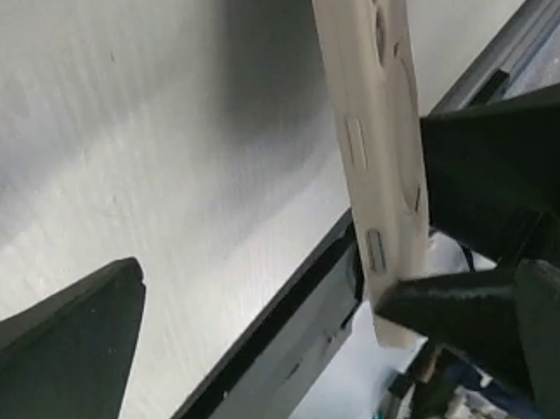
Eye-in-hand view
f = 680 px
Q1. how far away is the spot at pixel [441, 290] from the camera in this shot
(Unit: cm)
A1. approximately 20.5cm

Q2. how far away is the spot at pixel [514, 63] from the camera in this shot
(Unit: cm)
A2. approximately 51.9cm

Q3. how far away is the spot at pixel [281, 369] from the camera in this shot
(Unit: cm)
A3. approximately 40.5cm

